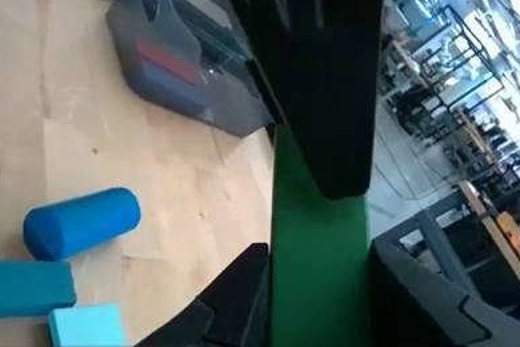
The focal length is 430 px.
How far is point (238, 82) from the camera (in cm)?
43.2
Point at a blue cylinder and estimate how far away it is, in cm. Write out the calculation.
Position in the image: (72, 224)
Edges: (24, 240), (139, 210)
Apparent span = √((139 − 24)² + (240 − 210)²) = 119 px
Real span ≈ 6.6 cm
Depth = focal length × real span ÷ apparent span = 430 × 6.6 ÷ 119 = 23.8 cm
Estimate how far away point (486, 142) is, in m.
4.077
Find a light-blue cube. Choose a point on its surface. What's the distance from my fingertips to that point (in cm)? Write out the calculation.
Where the fingertips would meet: pixel (314, 260), depth ≈ 10.9 cm
Light-blue cube: pixel (87, 327), depth ≈ 21.4 cm
Ahead = object depth − fingertip depth = 21.4 − 10.9 = 10.5 cm
Right of the fingertips ≈ -10.3 cm
Down from the fingertips ≈ 5.2 cm
Total distance = √(ahead² + right² + down²) = √(10.5² + (-10.3)² + 5.2²) = 15.6 cm
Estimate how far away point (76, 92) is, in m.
0.331
